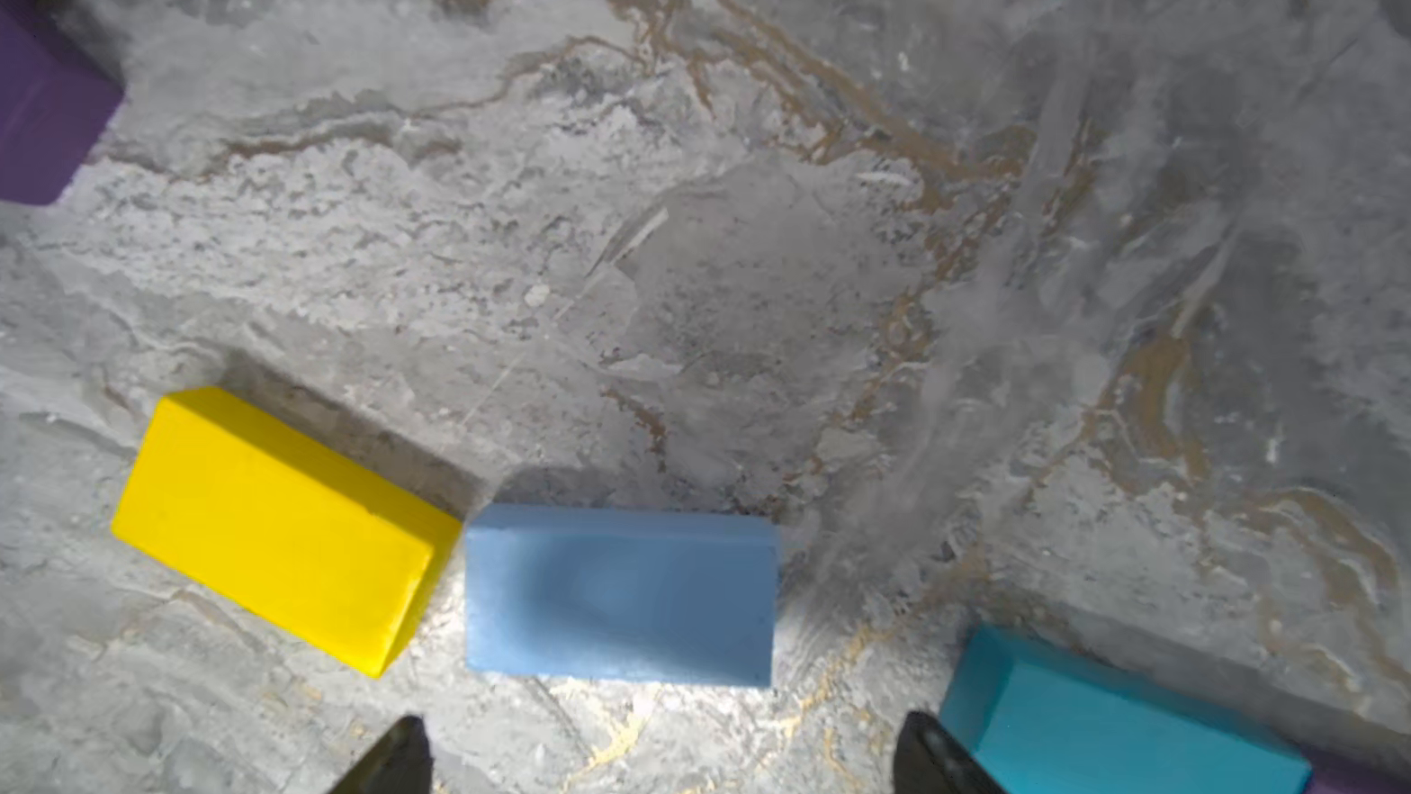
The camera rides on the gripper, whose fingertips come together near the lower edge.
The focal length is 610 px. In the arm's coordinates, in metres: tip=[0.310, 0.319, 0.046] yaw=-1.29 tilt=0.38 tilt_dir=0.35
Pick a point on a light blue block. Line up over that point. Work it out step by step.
Light blue block: pixel (602, 592)
Spot straight below the gripper: (679, 688)
Offset right in the picture ≈ -0.014 m
Offset up in the picture ≈ 0.017 m
Picture right, in the arm's axes = (cos(yaw), sin(yaw)) = (cos(-1.29), sin(-1.29)) = (0.277, -0.961)
Picture up, in the arm's axes = (-sin(yaw), cos(yaw)) = (0.961, 0.277)
Move = offset right × picture right + offset up × picture up = -0.014 × (0.277, -0.961) + 0.017 × (0.961, 0.277) = (0.012, 0.018) m
Goal = tip + move = (0.310, 0.319) + (0.012, 0.018) = (0.322, 0.337) m
Distance to move = √(0.012² + 0.018²) = 0.022 m
Lined up before the move (within 0.02 m)? 0.022 ≥ 0.02, so no
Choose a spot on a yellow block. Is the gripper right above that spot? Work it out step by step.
Yellow block: pixel (255, 510)
Spot straight below the gripper: (679, 688)
Offset right in the picture ≈ -0.080 m
Offset up in the picture ≈ 0.029 m
Picture right, in the arm's axes = (cos(yaw), sin(yaw)) = (cos(-1.29), sin(-1.29)) = (0.277, -0.961)
Picture up, in the arm's axes = (-sin(yaw), cos(yaw)) = (0.961, 0.277)
Move = offset right × picture right + offset up × picture up = -0.080 × (0.277, -0.961) + 0.029 × (0.961, 0.277) = (0.006, 0.085) m
Goal = tip + move = (0.310, 0.319) + (0.006, 0.085) = (0.316, 0.404) m
Distance to move = √(0.006² + 0.085²) = 0.085 m
Lined up (within 0.02 m)? 0.085 ≥ 0.02, so no
